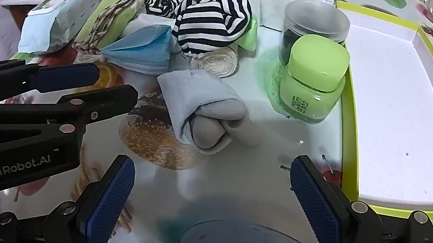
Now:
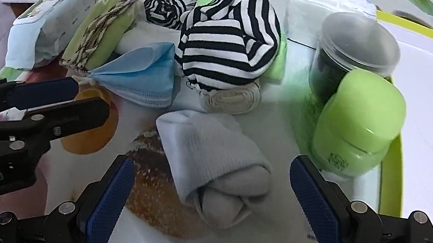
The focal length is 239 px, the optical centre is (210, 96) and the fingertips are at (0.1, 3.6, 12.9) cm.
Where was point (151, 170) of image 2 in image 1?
[152, 120]
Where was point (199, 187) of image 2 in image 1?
[190, 115]
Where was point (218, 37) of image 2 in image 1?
[204, 13]
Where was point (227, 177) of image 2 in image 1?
[211, 105]
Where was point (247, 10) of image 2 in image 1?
out of view
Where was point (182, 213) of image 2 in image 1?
[177, 150]
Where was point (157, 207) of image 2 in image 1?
[157, 147]
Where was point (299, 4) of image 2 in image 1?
out of view
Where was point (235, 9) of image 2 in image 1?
out of view
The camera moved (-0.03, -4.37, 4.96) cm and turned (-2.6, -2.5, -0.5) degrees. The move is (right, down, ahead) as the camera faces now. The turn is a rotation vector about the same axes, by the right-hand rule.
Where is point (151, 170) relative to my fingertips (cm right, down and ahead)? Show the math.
Same point in image 1: (152, 120)
Lens distortion: small
Corrected for the turn = (152, 120) rotated by (2.6, 2.5, 0.5) degrees = (163, 108)
Disparity in y = 108 - 170 = -62 px
Pixels from centre = 108 - 96 = 12 px
Depth = (focal length * move down - pixels from centre * move ahead) / disparity = (239 * (-4.37) - 12 * 4.96) / (-62) = (-1044.43 - 59.52) / (-62) = -1103.95 / (-62) = 17.8 cm
Right of the camera ≈ -4.6 cm
Down from the camera ≈ 5.8 cm
From the fingertips = (right, down, depth) - fingertips = (-4.6, 5.8, 17.8) - (0.1, 3.6, 12.9) = (-4.7, 2.2, 4.9) cm
Would the fingertips close on that exact spot? no
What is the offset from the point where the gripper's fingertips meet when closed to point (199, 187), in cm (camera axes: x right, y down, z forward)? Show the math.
Same point in image 1: (190, 115)
Lens distortion: small
Corrected for the turn = (190, 115) rotated by (2.6, 2.5, 0.5) degrees = (200, 104)
Disparity in y = 104 - 187 = -83 px
Pixels from centre = 104 - 96 = 8 px
Depth = (focal length * move down - pixels from centre * move ahead) / disparity = (239 * (-4.37) - 8 * 4.96) / (-83) = (-1044.43 - 39.68) / (-83) = -1084.11 / (-83) = 13.1 cm
Right of the camera ≈ -0.6 cm
Down from the camera ≈ 5.3 cm
From the fingertips = (right, down, depth) - fingertips = (-0.6, 5.3, 13.1) - (0.1, 3.6, 12.9) = (-0.7, 1.7, 0.2) cm
Would the fingertips close on that exact spot? maybe
